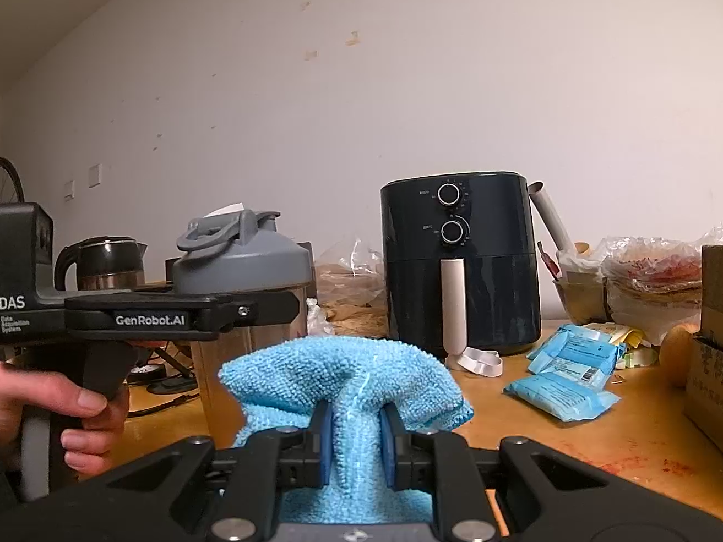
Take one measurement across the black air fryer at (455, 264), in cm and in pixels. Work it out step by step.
True size ≈ 25.3 cm
Edges: (385, 269), (535, 260)
Size in pixels = √((535 − 385)² + (269 − 260)²) = 150 px
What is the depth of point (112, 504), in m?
0.056
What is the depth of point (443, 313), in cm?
57.2
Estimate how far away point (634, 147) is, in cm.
84.0
